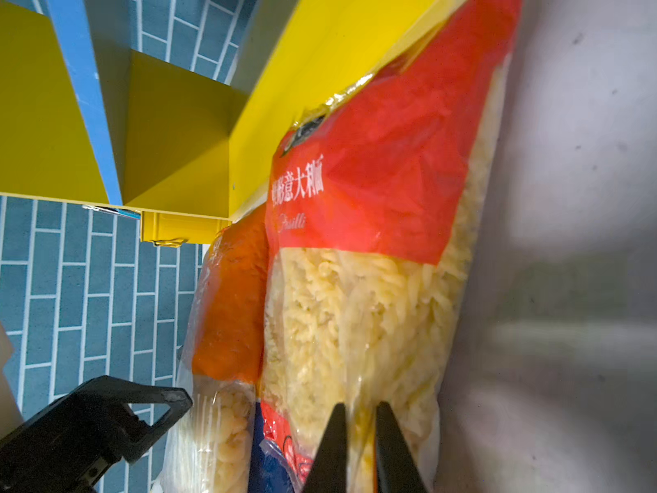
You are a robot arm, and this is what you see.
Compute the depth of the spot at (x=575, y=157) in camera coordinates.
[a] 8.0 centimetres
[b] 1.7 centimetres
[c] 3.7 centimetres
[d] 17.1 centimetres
a
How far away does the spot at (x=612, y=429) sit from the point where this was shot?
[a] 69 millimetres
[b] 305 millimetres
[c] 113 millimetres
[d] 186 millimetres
a
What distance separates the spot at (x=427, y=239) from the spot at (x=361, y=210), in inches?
0.9 inches
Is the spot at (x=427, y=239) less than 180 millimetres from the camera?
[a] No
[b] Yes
b
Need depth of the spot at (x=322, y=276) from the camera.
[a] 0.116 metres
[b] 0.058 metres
a
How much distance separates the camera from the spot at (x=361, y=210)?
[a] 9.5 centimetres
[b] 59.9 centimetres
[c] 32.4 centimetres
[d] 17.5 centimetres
a
